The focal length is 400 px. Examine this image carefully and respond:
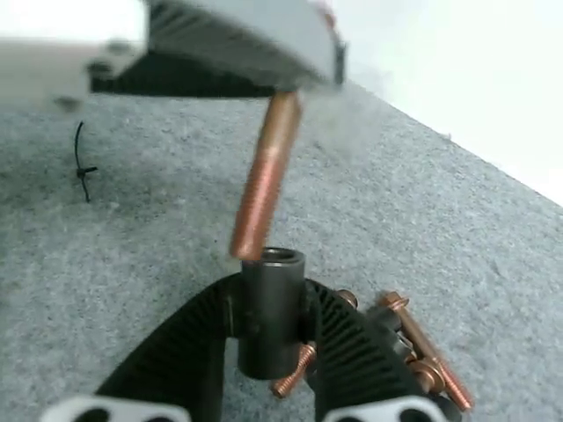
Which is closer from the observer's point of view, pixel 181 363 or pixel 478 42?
pixel 181 363

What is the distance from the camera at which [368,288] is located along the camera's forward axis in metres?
0.269

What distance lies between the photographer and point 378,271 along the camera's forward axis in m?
0.285

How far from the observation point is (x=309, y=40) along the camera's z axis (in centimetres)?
8.8

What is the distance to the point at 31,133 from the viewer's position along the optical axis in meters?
0.315

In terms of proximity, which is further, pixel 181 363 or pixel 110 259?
pixel 110 259

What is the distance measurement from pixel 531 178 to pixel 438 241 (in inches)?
7.49

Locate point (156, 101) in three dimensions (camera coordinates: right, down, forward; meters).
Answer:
(-0.136, -0.109, 0.396)

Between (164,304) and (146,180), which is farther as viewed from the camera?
(146,180)

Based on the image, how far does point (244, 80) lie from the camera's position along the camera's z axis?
11.2cm

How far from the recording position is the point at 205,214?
28.8 centimetres

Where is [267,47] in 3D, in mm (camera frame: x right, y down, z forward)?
(-5, -32, 79)

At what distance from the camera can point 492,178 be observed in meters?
0.437

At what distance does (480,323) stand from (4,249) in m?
0.302

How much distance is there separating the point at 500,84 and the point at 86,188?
0.418 meters

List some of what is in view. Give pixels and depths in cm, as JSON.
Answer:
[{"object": "black sleeve", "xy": [266, 325], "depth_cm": 11.3}]

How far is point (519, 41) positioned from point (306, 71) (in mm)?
412

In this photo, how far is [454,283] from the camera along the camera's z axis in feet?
0.964
